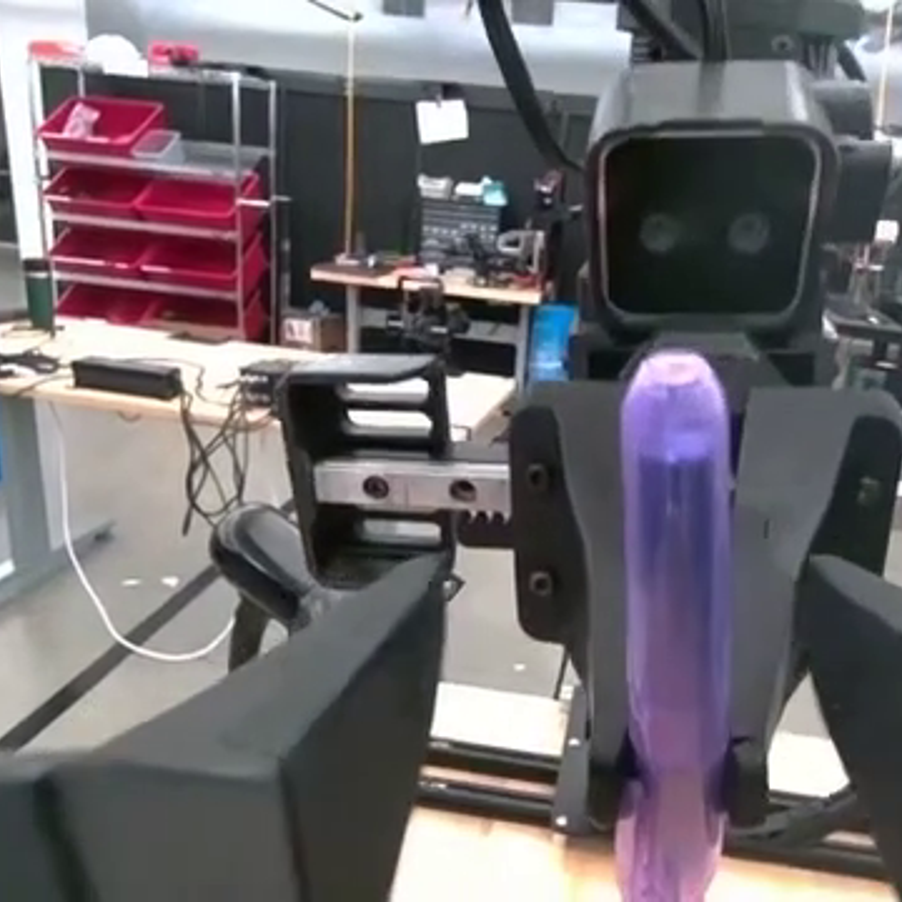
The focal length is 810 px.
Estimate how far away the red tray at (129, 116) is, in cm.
437.7
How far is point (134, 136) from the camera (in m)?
4.34
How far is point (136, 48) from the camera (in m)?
4.45
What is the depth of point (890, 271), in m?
3.81
